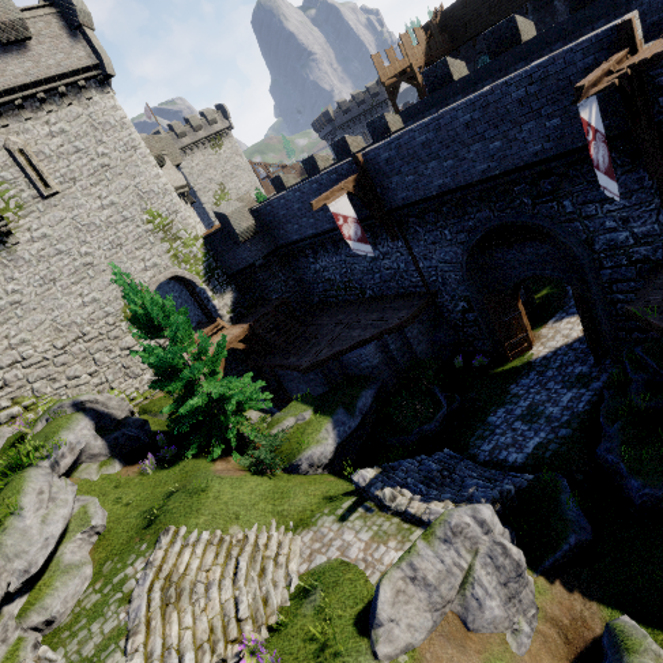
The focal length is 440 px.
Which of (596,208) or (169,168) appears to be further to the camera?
(169,168)

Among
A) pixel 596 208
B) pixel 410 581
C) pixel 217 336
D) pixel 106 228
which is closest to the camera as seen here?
pixel 410 581

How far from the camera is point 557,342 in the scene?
19451 mm

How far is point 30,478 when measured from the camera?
13115 millimetres

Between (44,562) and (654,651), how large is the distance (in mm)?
14072

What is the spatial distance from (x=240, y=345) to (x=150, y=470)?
8780 mm

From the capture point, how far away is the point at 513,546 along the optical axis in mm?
10145

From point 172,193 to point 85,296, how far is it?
23.6 feet

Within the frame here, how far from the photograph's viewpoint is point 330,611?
964 centimetres

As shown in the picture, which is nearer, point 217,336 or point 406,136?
point 406,136

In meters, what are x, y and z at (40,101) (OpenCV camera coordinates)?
(-13.34, -10.55, 20.33)

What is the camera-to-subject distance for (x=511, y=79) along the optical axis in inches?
513

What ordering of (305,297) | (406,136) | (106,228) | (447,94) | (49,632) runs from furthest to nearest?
(305,297), (106,228), (447,94), (406,136), (49,632)

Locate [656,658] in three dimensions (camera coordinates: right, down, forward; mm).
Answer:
(5782, 5795, 7564)

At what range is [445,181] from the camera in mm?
16454

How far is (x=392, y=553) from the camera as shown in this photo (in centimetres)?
1078

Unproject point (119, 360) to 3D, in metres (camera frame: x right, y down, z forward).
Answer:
(-10.57, 1.42, 21.84)

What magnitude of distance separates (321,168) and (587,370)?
1832 centimetres

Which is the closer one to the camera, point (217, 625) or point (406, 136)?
point (217, 625)

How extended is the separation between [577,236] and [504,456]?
25.9 ft

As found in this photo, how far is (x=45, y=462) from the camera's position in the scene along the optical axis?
14.2 m

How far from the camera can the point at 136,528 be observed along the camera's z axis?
524 inches

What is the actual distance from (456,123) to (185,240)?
51.7 feet
